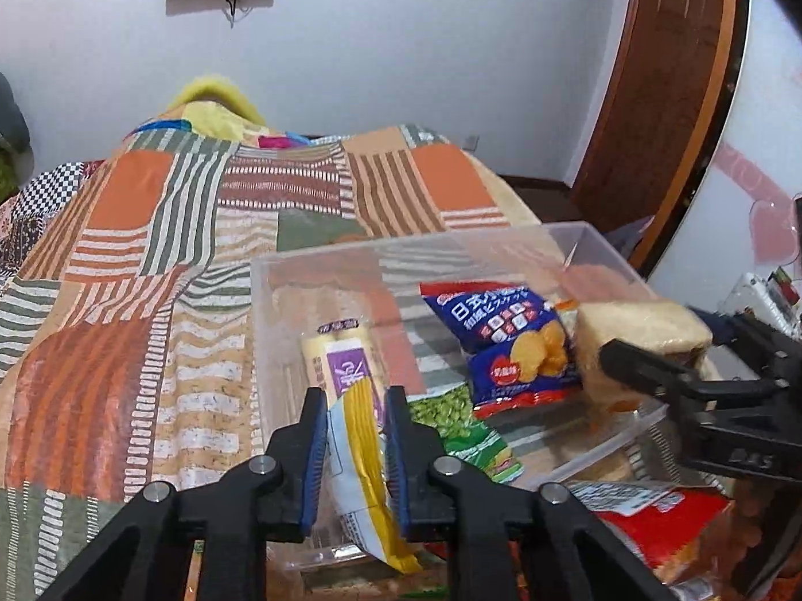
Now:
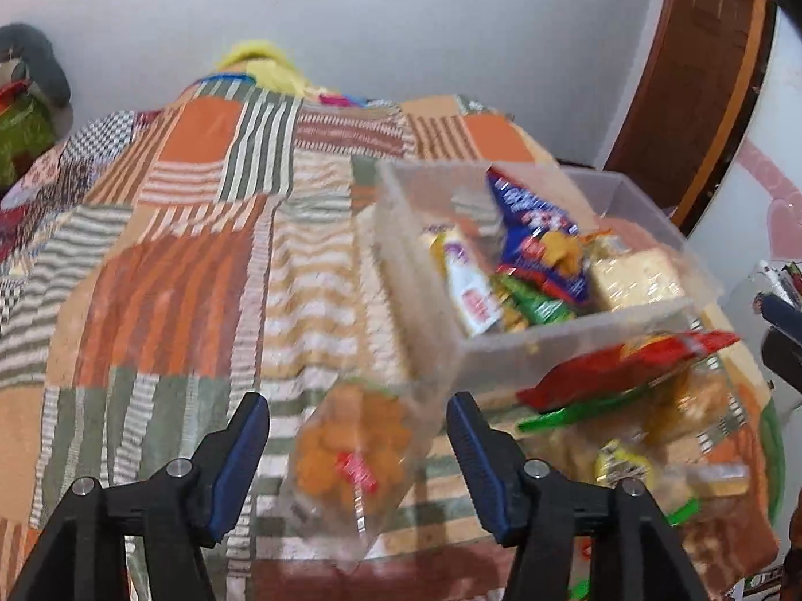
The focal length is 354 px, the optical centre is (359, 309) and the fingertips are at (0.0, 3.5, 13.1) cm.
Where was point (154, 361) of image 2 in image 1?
[60, 478]
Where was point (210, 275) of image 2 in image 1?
[107, 380]
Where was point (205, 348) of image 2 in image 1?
[100, 469]
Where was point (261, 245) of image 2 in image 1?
[157, 344]
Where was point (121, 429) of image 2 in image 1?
[37, 545]
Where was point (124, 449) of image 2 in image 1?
[41, 565]
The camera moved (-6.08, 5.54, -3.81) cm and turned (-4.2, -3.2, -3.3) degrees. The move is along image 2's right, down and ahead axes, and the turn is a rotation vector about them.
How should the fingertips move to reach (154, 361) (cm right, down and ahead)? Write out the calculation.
Same point in image 1: (60, 478)
Lens distortion: too large to triangulate
Depth by eye ≈ 20.9 cm
Right of the camera ≈ -13.9 cm
Down from the camera ≈ 3.5 cm
From the fingertips = (right, down, depth) - fingertips = (-13.9, 3.5, 20.9) - (0.0, 3.5, 13.1) = (-13.9, 0.0, 7.8) cm
Between the fingers? no
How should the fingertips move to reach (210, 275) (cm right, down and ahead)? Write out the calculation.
Same point in image 1: (107, 380)
Lens distortion: too large to triangulate
Depth by eye ≈ 26.2 cm
Right of the camera ≈ -11.9 cm
Down from the camera ≈ -2.7 cm
From the fingertips = (right, down, depth) - fingertips = (-11.9, -2.7, 26.2) - (0.0, 3.5, 13.1) = (-11.9, -6.2, 13.1) cm
Between the fingers? no
